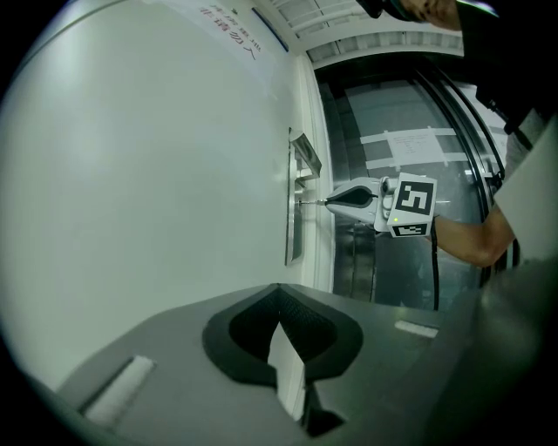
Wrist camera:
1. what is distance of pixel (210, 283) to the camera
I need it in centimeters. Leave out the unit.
13.0
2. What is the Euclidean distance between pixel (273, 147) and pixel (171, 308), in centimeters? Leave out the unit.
28.6
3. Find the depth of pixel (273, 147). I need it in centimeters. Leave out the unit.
23.6
